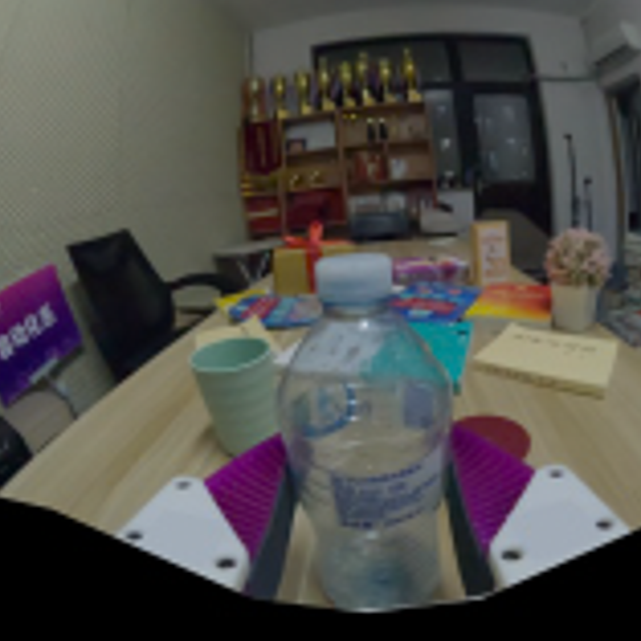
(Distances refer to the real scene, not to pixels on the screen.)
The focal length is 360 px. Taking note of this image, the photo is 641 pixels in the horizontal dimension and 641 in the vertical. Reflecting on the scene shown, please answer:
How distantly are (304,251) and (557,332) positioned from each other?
0.602 metres

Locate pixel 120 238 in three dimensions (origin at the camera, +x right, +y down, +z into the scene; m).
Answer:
(-1.022, -0.377, 1.553)

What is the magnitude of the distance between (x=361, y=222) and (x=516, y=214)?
4.717ft

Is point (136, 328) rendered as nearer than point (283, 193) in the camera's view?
Yes

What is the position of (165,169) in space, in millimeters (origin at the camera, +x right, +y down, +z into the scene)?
(-1112, -1003, 2146)

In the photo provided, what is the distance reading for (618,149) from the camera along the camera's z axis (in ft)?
7.961

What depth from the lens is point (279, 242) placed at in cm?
289.2

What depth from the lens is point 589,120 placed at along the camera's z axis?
2515 millimetres

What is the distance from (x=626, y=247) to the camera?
1616mm

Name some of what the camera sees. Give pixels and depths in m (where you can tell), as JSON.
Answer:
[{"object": "clear capped water bottle", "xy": [365, 438]}, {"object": "green cup", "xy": [234, 389], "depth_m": 0.309}]

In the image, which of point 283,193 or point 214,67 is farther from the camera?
point 283,193

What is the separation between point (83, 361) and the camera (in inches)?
60.84

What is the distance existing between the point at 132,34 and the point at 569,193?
4173 mm

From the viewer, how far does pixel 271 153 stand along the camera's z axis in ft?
10.371

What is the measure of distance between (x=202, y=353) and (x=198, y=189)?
8.608 ft

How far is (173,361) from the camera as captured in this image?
0.603 metres

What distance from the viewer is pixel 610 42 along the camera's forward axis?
5.126ft

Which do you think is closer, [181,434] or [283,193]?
[181,434]
